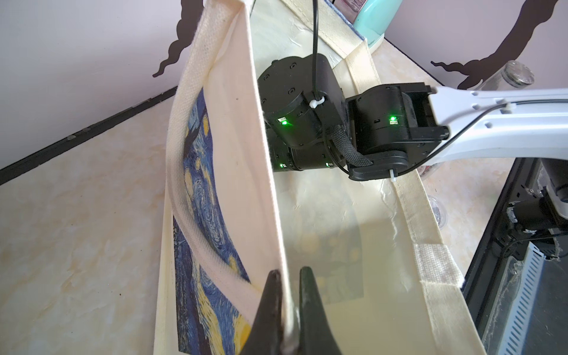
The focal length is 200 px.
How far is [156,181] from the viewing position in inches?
14.68

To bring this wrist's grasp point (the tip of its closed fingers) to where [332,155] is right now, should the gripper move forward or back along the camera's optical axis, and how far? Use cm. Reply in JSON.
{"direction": "forward", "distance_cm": 11.0}

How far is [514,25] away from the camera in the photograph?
0.508 meters

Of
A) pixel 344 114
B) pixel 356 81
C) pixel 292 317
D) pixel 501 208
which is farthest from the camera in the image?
pixel 501 208

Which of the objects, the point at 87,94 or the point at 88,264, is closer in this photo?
the point at 88,264

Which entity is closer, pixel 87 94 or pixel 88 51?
pixel 88 51

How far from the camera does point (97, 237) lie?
32.4cm

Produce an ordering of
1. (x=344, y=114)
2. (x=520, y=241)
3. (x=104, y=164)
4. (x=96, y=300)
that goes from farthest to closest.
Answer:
1. (x=520, y=241)
2. (x=104, y=164)
3. (x=96, y=300)
4. (x=344, y=114)

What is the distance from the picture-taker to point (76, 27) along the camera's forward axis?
306 mm

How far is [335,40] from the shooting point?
24.6cm

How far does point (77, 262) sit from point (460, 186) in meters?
0.781

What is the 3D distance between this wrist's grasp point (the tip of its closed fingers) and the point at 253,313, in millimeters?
29

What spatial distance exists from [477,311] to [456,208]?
0.629 ft

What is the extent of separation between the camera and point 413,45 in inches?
27.03

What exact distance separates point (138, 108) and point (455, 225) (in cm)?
74.6

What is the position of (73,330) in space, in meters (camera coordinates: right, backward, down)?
(-0.298, -0.278, 0.211)

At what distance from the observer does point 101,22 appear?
32.3 cm

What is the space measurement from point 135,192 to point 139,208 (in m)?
0.030

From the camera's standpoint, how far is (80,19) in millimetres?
303

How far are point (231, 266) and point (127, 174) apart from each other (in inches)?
13.85

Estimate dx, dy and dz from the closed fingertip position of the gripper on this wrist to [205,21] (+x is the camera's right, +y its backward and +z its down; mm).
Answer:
(-47, -19, -131)

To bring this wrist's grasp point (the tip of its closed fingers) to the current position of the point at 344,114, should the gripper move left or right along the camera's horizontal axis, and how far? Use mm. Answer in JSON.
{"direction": "right", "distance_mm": 55}

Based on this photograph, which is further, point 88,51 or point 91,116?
point 91,116

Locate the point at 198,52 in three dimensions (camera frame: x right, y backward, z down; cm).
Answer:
(-5.8, -13.0, -7.3)

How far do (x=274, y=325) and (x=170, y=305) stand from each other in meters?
0.320

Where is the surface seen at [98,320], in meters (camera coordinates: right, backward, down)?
(-0.272, -0.286, 0.204)

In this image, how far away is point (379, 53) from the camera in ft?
2.111
